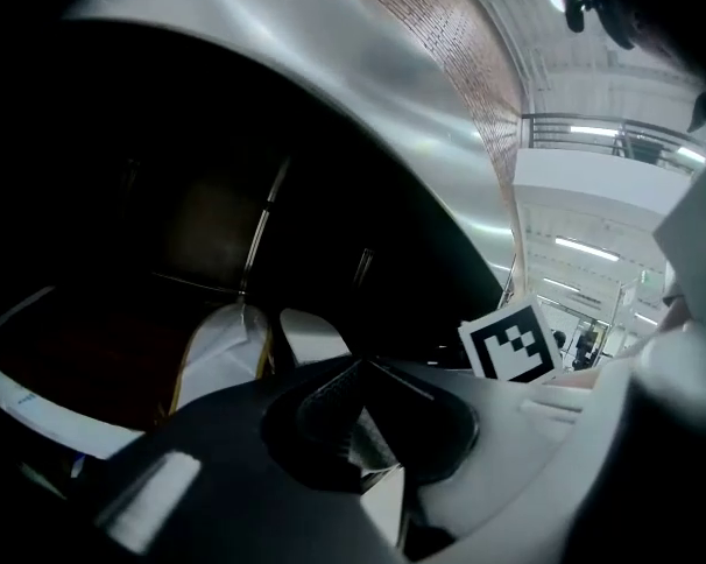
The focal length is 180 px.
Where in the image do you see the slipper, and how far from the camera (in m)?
[223, 354], 0.181 m

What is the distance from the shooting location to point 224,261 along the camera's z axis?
0.387 meters

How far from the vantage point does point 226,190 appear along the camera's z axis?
33.8 centimetres

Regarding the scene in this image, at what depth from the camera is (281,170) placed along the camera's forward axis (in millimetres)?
382

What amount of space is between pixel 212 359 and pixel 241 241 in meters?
0.316

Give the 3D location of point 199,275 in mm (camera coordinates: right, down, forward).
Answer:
(-382, -12, 364)

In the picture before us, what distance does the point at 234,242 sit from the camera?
388mm

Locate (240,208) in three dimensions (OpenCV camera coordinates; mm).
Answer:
(-275, -177, 368)

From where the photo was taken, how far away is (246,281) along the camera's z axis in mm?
430

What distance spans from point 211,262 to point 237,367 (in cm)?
32.1

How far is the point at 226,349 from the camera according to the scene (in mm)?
188

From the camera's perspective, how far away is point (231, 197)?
34.9 cm

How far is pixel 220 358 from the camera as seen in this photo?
178 mm
